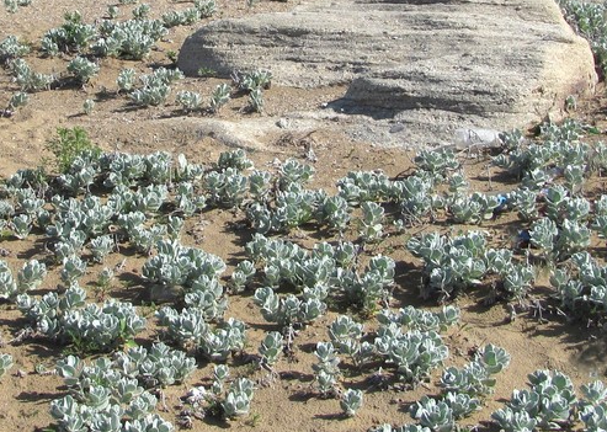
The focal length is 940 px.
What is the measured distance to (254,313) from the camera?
4.64 meters

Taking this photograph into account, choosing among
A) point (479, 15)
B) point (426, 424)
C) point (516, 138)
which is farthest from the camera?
point (479, 15)

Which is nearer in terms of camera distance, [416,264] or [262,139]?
[416,264]

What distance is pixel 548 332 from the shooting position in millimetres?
4464

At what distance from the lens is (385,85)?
6566 mm

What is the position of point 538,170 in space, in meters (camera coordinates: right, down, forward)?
(1.32, -0.27, 5.44)

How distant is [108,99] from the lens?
7.08 metres

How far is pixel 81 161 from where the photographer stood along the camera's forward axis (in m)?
5.72

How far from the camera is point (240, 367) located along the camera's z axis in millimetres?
4259

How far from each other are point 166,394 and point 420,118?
9.73 ft

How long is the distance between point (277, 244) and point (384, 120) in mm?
1853

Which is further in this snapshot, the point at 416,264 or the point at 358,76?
the point at 358,76

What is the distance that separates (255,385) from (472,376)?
2.97ft

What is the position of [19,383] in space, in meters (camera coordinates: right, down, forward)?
(-1.26, 0.73, 4.15)

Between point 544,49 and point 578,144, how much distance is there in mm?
1130

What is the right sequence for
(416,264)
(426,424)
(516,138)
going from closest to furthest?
(426,424) < (416,264) < (516,138)

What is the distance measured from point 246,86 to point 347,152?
3.96ft

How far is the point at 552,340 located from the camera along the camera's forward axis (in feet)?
14.5

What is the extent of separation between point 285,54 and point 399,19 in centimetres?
94

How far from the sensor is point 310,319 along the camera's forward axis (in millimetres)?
4477

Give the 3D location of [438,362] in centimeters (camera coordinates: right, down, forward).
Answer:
(57, 61, 415)

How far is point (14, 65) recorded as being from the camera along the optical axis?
741cm
